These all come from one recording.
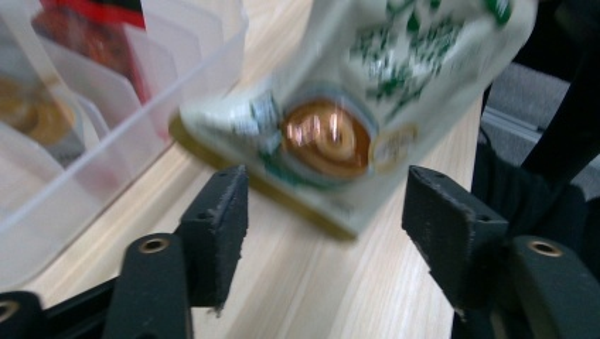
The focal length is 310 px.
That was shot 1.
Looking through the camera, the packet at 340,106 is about 5.8 inches away.
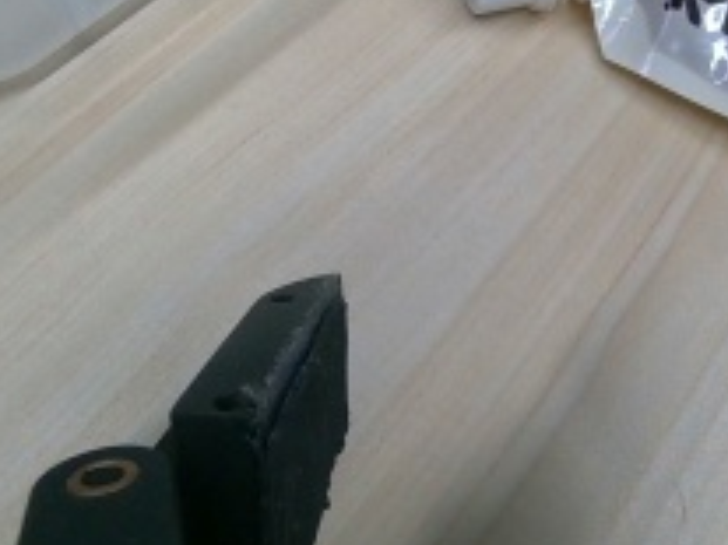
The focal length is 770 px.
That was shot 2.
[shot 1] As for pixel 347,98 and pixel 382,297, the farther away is pixel 382,297.
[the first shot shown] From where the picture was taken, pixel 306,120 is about 5.9 inches away.
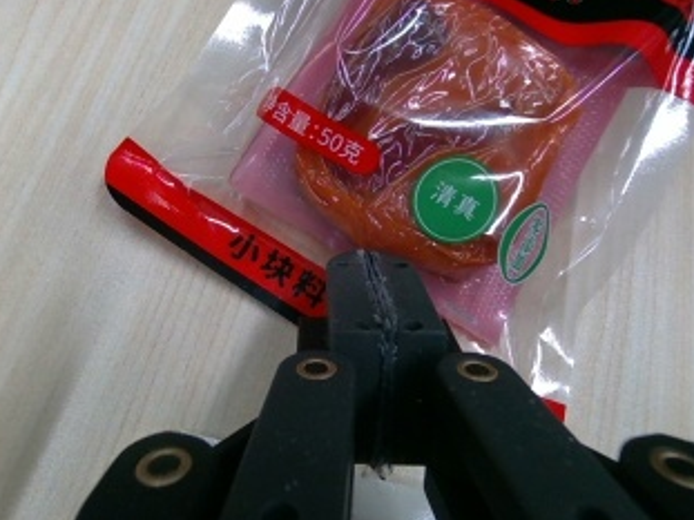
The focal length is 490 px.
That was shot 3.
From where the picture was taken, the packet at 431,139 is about 4.1 inches away.
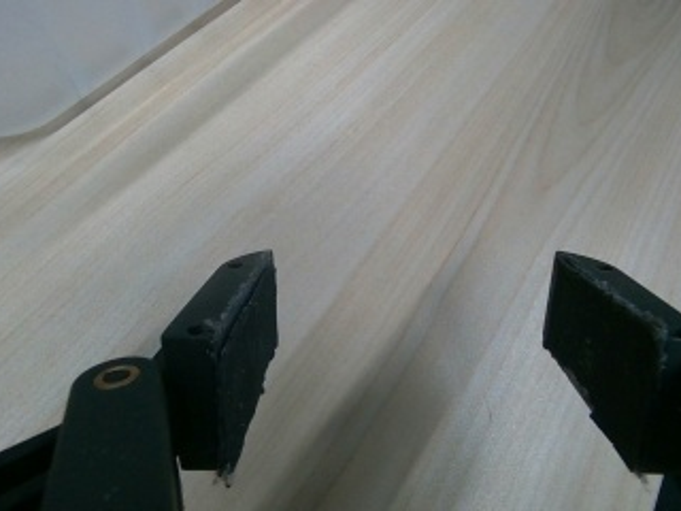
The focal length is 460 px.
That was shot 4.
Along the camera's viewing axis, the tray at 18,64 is 4.8 inches out.
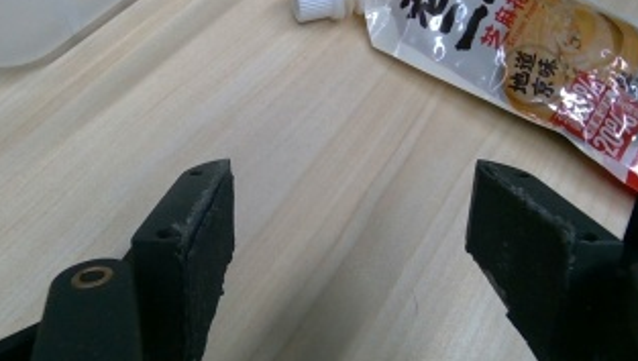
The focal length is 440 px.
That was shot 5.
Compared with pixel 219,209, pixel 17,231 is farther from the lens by 2.0 inches.
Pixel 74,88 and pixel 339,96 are 3.8 inches apart.
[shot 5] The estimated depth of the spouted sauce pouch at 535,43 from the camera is 6.7 inches.
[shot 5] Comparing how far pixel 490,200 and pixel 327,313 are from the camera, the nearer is pixel 490,200.
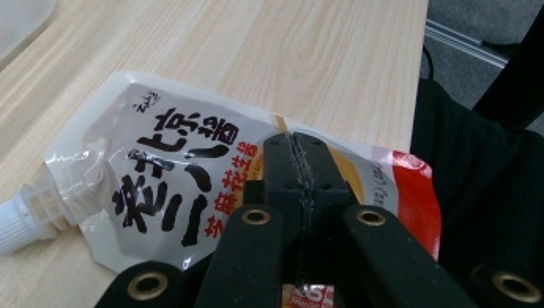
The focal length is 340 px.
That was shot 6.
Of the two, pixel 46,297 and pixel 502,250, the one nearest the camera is pixel 46,297.
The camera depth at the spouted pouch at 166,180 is 5.2 inches.
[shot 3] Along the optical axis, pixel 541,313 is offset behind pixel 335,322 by 1.9 inches.
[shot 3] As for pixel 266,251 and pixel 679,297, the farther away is pixel 679,297.
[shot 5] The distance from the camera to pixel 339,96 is 6.7 inches.
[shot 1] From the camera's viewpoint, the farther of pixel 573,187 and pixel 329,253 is pixel 573,187.
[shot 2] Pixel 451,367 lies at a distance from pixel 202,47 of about 3.6 inches.
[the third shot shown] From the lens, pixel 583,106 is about 4.3 inches away.
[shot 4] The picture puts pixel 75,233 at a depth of 5.4 inches.
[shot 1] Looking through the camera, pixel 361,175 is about 6.3 inches away.
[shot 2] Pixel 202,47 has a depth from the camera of 7.0 inches.
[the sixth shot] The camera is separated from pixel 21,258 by 5.0 inches.
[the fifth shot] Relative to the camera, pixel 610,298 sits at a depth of 2.7 inches.
